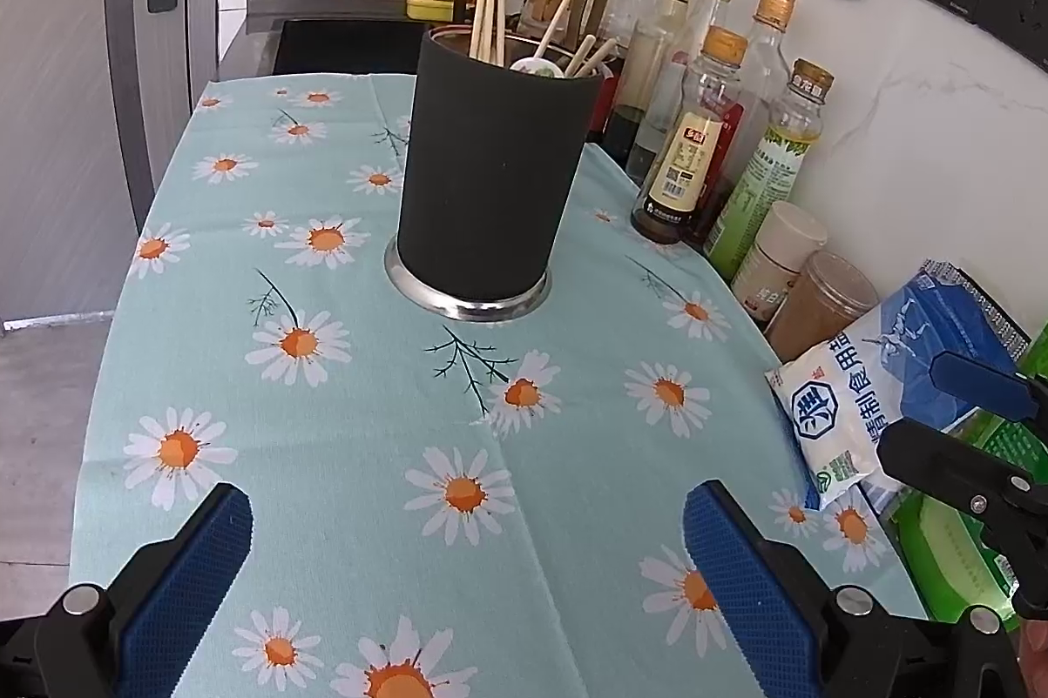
The physical width of the black utensil cup @ (495, 135) comes out to 10.0cm.
From where the picture was taken, the pale blue daisy-print cloth @ (470, 661) is about 19.9cm away.
